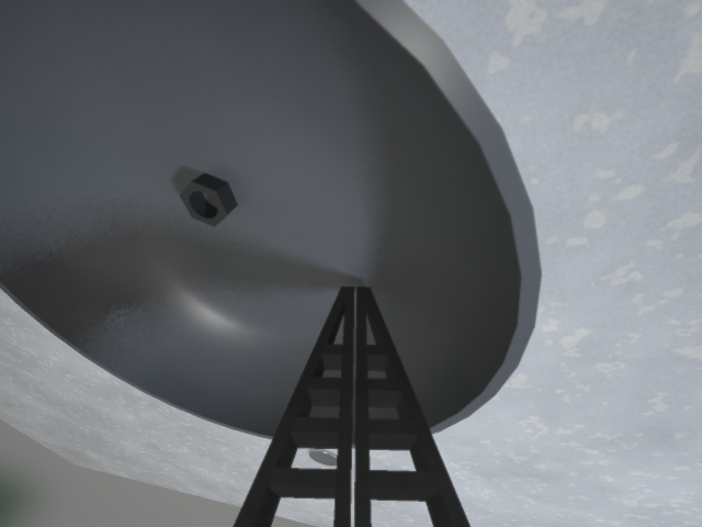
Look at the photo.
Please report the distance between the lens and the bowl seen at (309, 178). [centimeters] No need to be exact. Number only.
8
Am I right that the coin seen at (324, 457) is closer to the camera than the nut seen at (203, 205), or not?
Nope
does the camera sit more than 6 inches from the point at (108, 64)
Nope
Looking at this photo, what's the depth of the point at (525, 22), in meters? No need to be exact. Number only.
0.06
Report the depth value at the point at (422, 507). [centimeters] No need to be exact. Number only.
24
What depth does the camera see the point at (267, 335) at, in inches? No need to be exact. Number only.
5
